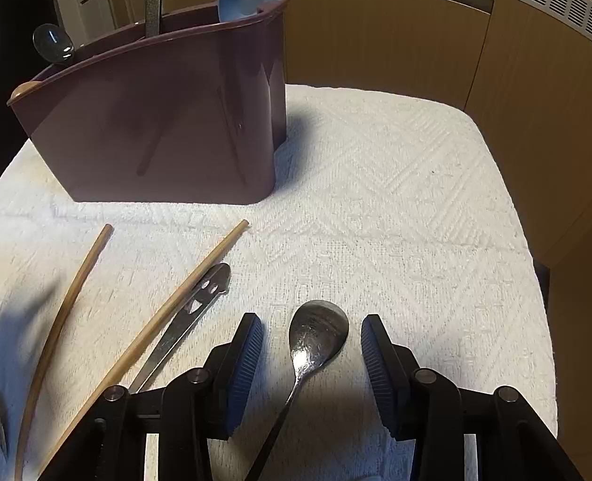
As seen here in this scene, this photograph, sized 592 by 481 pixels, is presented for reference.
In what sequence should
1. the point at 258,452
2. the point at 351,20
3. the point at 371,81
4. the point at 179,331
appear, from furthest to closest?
the point at 371,81, the point at 351,20, the point at 179,331, the point at 258,452

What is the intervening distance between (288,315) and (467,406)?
8.6cm

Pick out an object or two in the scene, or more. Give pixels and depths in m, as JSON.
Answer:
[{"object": "flat metal opener", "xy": [190, 311], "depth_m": 0.130}, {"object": "metal spoon", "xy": [316, 335], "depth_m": 0.119}]

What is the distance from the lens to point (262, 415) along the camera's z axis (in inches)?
4.10

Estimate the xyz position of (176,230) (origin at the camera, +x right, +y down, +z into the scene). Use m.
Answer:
(-0.071, -0.006, 0.161)

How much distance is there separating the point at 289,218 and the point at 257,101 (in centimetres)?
6.7

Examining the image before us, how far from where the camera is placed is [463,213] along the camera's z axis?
0.159 meters

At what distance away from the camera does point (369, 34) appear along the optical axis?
18.43 inches

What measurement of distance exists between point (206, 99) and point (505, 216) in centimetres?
19.1

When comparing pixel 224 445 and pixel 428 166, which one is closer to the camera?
pixel 224 445

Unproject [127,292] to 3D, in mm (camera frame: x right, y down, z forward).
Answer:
(-94, 28, 139)

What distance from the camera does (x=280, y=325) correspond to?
12.8 centimetres

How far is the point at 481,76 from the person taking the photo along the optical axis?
1.302ft

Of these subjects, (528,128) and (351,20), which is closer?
(528,128)

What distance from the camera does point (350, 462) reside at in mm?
91

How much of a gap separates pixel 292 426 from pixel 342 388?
0.088ft

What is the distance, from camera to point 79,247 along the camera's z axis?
0.158 m

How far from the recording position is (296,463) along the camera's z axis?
9.2 cm
